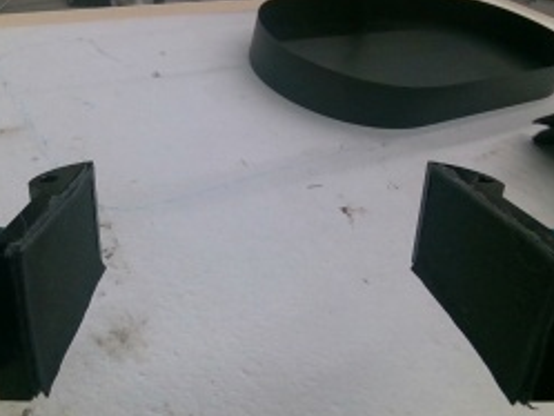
the black oval tray at <412, 107> depth value ... 31.0 centimeters
point <96, 107> depth value ... 26.5 centimeters
point <199, 294> depth value ... 18.5 centimeters
